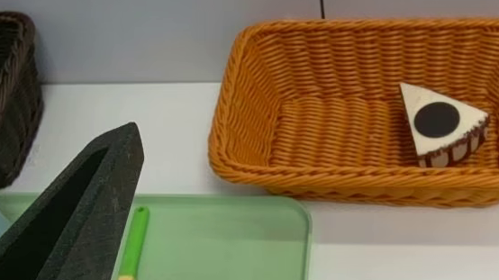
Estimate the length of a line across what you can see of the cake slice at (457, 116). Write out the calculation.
Real span ≈ 6.6 cm
Edges: (410, 128), (483, 110)
Span in the image = sqrt((483 - 410)^2 + (128 - 110)^2) = 75 px
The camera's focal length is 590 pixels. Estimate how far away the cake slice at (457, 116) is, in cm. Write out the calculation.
Depth = focal length * real span / span in the image = 590 * 6.6 / 75 = 51.9 cm
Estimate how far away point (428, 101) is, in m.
0.544
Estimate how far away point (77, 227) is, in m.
0.089
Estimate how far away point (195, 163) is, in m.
0.607
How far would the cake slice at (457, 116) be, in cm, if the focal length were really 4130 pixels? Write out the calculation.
Depth = focal length * real span / span in the image = 4130 * 6.6 / 75 = 363.4 cm
